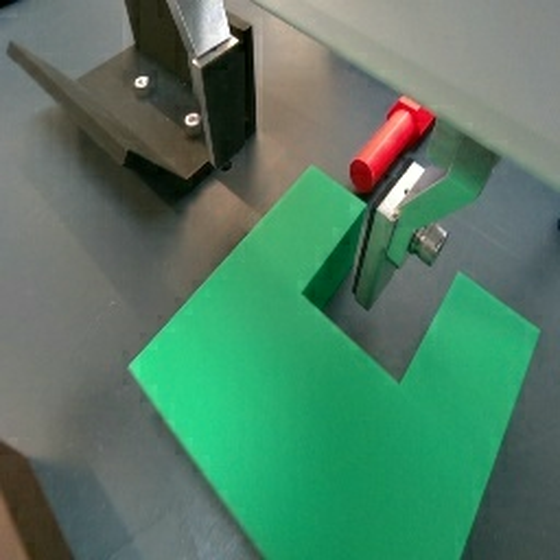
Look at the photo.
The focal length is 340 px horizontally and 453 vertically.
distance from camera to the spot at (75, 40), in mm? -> Seen from the camera, the spot at (75, 40) lies at a depth of 275 millimetres.
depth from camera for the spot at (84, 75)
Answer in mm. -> Looking through the camera, the spot at (84, 75) is about 238 millimetres away.
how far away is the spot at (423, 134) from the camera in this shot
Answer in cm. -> In this image, the depth of the spot at (423, 134) is roughly 21.1 centimetres.
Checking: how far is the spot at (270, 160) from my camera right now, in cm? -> Measured from the camera, the spot at (270, 160) is 20.4 centimetres away.
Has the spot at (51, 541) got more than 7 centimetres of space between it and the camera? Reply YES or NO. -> YES
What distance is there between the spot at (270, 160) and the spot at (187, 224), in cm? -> The real-world distance between the spot at (270, 160) and the spot at (187, 224) is approximately 5.8 centimetres.
